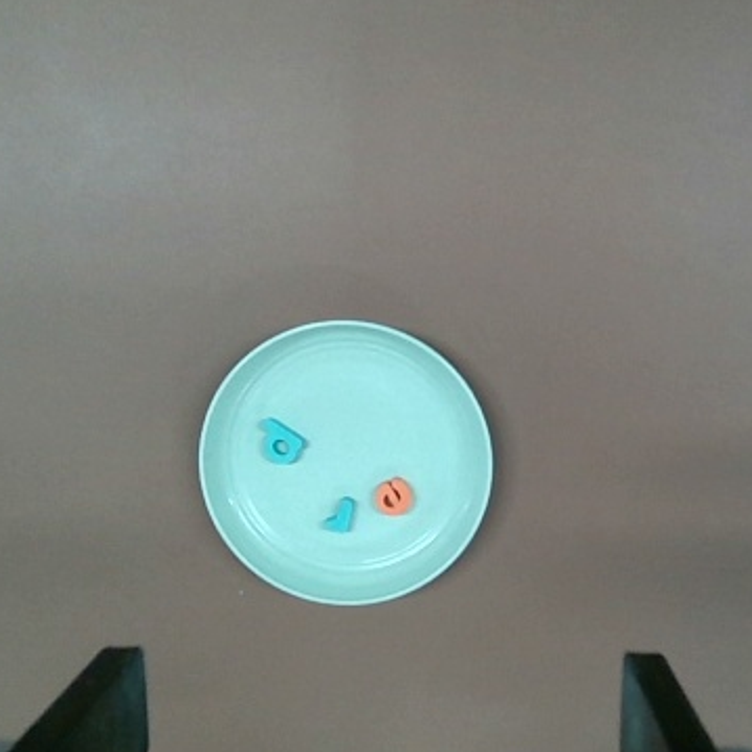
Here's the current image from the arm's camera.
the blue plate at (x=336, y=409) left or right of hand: Left
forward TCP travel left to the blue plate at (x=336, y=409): 0.403 m
